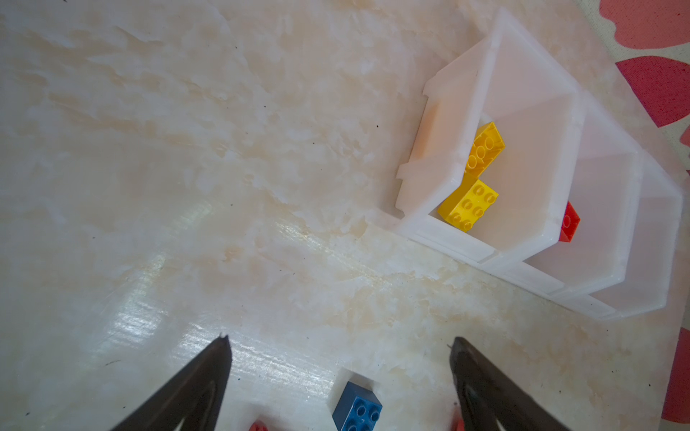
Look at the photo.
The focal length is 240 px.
(1) A person stands across from the camera looking straight at it. To that person, is the small blue brick at pixel (358, 410) on the left or right side of the yellow brick at pixel (465, 205)?
[A] left
[B] right
Solution: B
(2) Going to the small blue brick at pixel (358, 410) after the yellow brick at pixel (465, 205), would the gripper head right or left?
[A] left
[B] right
Solution: A
